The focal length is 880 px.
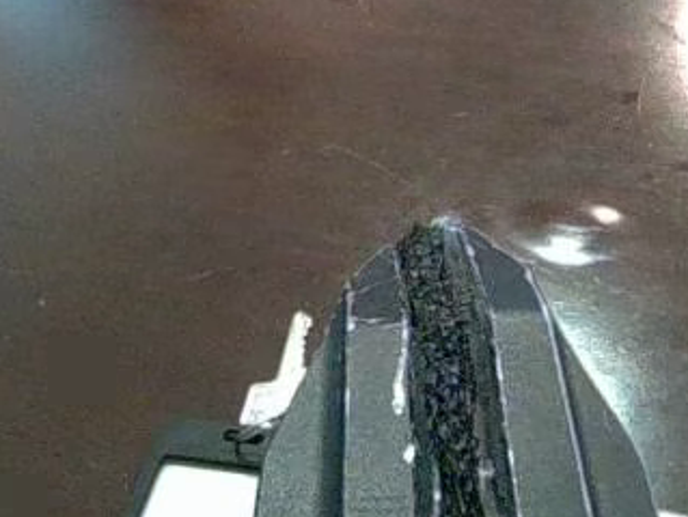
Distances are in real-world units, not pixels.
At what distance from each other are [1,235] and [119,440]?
14.1 centimetres

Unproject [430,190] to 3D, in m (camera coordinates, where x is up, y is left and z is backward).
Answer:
(0.028, -0.036, -0.367)

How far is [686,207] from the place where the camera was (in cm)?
33.3

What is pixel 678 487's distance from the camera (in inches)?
10.21

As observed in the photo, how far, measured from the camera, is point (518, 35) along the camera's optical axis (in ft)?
1.42

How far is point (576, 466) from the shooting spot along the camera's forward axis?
7.3cm

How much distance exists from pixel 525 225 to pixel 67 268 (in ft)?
0.63

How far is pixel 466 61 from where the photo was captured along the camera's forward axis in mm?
427

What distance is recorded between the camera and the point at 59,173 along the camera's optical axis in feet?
1.40

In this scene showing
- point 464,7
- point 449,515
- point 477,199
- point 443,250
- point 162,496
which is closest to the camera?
point 449,515

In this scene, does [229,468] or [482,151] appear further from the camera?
[482,151]

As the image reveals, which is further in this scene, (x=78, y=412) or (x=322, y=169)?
(x=322, y=169)

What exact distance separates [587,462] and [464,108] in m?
0.34

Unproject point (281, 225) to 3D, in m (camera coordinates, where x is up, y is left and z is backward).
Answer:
(0.014, 0.026, -0.369)

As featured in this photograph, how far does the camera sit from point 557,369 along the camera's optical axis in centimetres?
8.1

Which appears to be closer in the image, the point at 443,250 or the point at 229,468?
the point at 443,250

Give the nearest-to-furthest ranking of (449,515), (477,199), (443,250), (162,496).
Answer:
(449,515)
(443,250)
(162,496)
(477,199)

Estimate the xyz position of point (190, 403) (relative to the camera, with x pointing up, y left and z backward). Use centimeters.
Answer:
(-5.1, 5.3, -31.3)

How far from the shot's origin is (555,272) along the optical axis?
0.32 metres

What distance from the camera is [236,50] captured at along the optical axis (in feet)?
1.56

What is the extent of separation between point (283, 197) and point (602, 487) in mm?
317

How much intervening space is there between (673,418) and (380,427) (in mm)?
222
